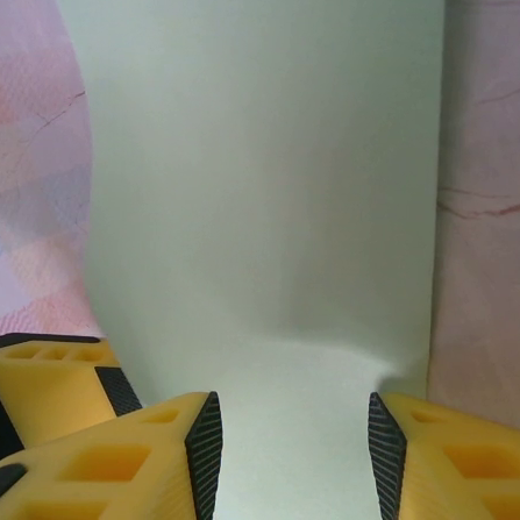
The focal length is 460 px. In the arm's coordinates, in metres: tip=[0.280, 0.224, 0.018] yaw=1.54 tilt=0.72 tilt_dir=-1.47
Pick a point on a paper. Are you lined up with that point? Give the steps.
Paper: at (264, 94)
Where the gripper would land, going straight down: (331, 379)
Gap right in the image ≈ -0.015 m
Gap up in the image ≈ 0.060 m
Image right, in the arm's axes = (cos(yaw), sin(yaw)) = (cos(1.54), sin(1.54)) = (0.031, 1.000)
Image up, in the arm's axes = (-sin(yaw), cos(yaw)) = (-1.000, 0.031)
Move = gap right · image right + gap up · image up = -0.015 · (0.031, 1.000) + 0.060 · (-1.000, 0.031) = (-0.060, -0.013) m
New position = tip + move = (0.280, 0.224) + (-0.060, -0.013) = (0.220, 0.211) m
Length of the move = √((-0.060)² + (-0.013)²) = 0.061 m
Lined up (within 0.02 m)? 0.061 ≥ 0.02, so no
